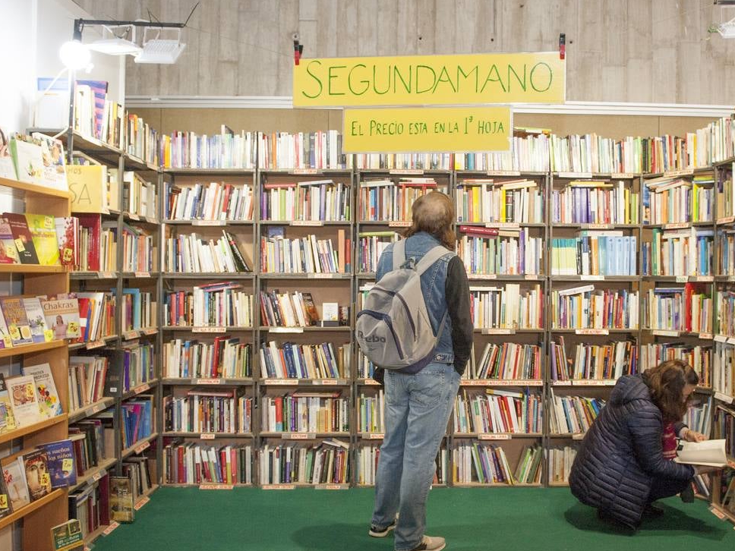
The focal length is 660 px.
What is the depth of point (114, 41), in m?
3.848
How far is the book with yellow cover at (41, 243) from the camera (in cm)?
319.3
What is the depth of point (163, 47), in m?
4.082
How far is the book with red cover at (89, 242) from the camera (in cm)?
377.9
